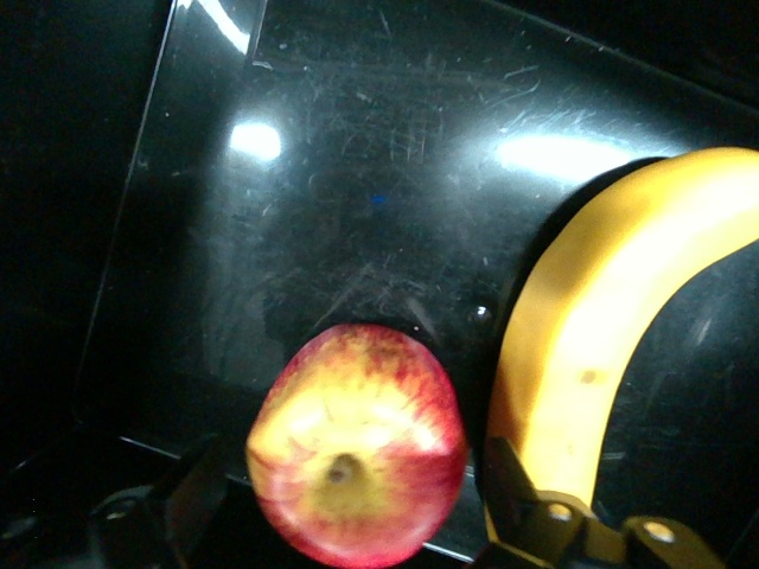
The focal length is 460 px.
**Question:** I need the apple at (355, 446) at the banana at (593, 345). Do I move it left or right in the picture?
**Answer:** Right.

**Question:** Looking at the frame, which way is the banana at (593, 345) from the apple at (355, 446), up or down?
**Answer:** Up.

